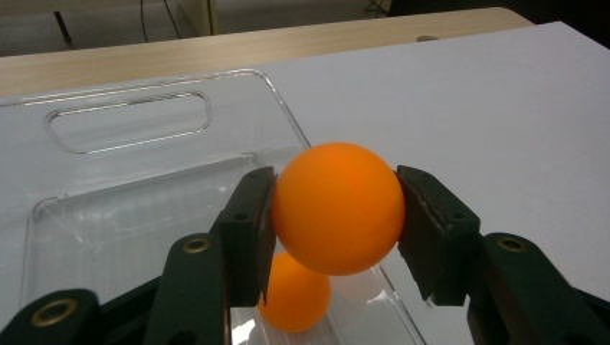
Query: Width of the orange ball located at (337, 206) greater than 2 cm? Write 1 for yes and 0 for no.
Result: 1
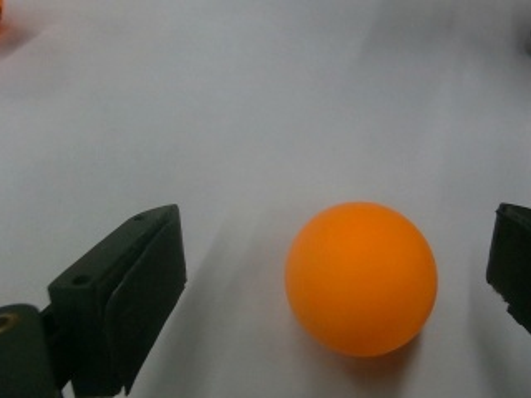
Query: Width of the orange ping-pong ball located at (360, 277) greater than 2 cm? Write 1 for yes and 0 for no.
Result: 1
